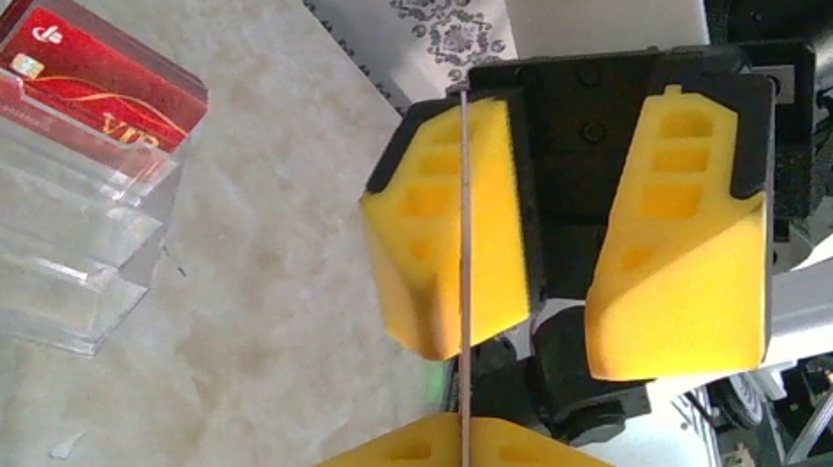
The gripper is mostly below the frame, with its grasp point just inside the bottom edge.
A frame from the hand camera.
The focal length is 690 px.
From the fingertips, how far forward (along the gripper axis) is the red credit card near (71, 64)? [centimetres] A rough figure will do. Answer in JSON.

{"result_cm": 23}

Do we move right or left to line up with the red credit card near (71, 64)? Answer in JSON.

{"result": "left"}

